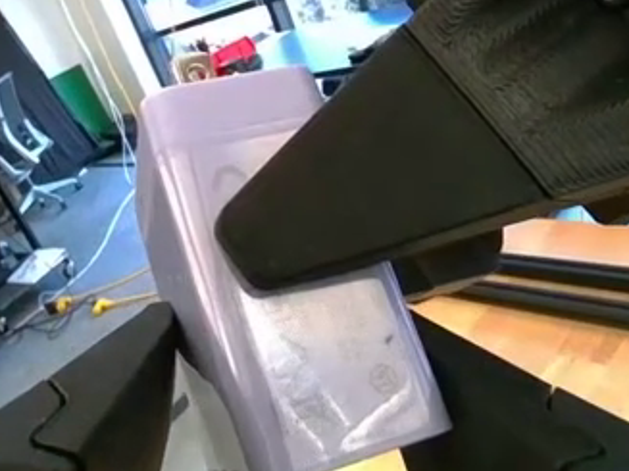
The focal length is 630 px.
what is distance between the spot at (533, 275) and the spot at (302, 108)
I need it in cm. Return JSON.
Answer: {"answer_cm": 70.4}
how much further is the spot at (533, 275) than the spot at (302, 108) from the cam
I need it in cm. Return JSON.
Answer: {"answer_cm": 65.7}
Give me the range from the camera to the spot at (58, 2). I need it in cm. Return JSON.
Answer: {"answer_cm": 457.8}
